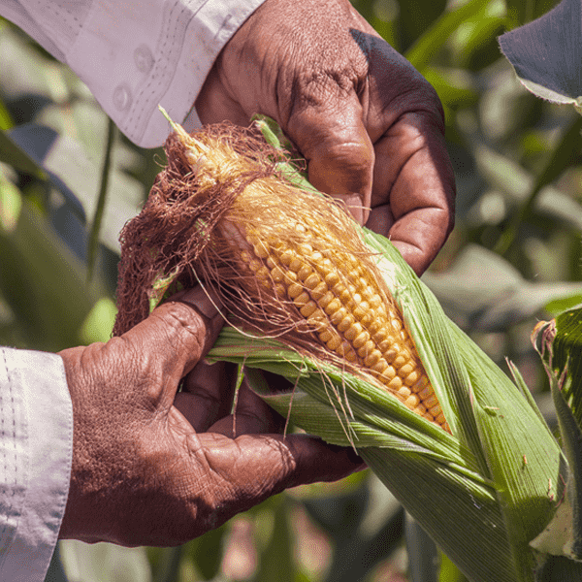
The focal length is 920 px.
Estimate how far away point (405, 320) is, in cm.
37.8
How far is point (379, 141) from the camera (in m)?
0.451
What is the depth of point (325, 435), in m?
0.373
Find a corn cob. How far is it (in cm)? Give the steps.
Location: (296, 267)
Edges: (171, 136), (447, 430)
Size in pixels = sqrt((447 - 171)^2 + (430 - 136)^2) = 403 px
Actual size ≈ 16.5 cm
Distance = focal length * actual size / size in pixels = 920 * 16.5 / 403 = 37.7 cm
